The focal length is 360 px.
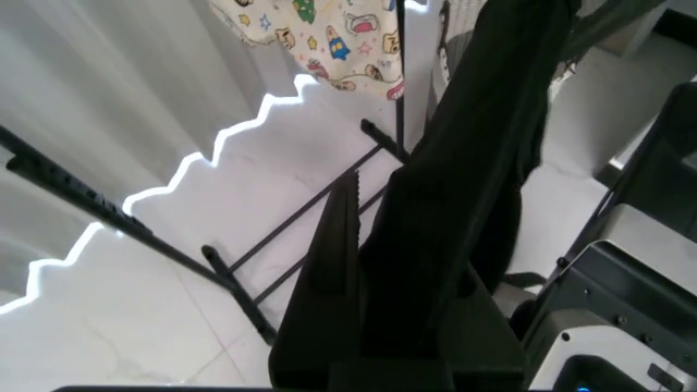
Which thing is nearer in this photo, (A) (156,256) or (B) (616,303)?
(B) (616,303)

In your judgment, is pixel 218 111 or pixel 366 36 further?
pixel 218 111

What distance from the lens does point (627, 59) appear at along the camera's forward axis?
4.444ft

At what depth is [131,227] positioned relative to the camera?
25.79 inches

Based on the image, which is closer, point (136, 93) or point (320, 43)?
point (320, 43)

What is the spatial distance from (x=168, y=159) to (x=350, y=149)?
2.247 feet

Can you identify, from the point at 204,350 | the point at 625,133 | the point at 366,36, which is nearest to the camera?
the point at 366,36

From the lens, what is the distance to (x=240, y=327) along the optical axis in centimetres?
104.4

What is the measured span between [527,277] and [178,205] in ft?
3.677

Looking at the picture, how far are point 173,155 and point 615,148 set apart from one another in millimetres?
1570

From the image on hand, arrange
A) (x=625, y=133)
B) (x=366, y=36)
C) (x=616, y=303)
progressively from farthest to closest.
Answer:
(x=625, y=133) → (x=366, y=36) → (x=616, y=303)

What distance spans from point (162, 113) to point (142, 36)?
27.5 centimetres

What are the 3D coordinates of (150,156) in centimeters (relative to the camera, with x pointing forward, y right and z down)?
(129.6, -71.8, -15.1)

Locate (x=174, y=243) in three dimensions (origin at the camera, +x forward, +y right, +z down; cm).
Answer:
(119.5, -57.9, 15.7)

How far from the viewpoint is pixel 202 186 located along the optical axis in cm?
128.5

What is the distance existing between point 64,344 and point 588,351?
1321 millimetres

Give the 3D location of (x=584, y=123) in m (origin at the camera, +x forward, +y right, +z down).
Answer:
(1.235, 0.841, -0.260)

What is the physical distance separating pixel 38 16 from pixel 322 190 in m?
0.868

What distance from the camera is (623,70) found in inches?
52.40

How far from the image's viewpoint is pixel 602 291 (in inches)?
13.81

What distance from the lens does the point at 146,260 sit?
1.167 m

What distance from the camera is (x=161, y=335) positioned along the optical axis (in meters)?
1.047

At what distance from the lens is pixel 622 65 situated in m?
1.339
